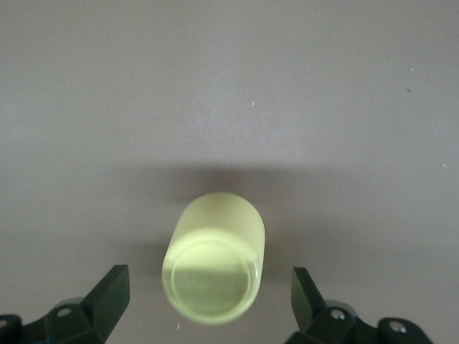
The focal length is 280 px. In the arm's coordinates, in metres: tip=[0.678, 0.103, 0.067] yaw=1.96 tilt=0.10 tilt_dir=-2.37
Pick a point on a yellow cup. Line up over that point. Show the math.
Yellow cup: pixel (214, 266)
Where the gripper would land: (213, 274)
Gap right in the picture ≈ 0.002 m
Gap up in the picture ≈ 0.009 m
Picture right, in the arm's axes = (cos(yaw), sin(yaw)) = (cos(1.96), sin(1.96)) = (-0.379, 0.925)
Picture up, in the arm's axes = (-sin(yaw), cos(yaw)) = (-0.925, -0.379)
Move = gap right * picture right + gap up * picture up = 0.002 * (-0.379, 0.925) + 0.009 * (-0.925, -0.379) = (-0.009, -0.002) m
New position = tip + move = (0.678, 0.103) + (-0.009, -0.002) = (0.669, 0.101) m
Distance to move = sqrt((-0.009)^2 + (-0.002)^2) = 0.009 m
Lined up already (within 0.02 m)? 0.009 < 0.02, so yes
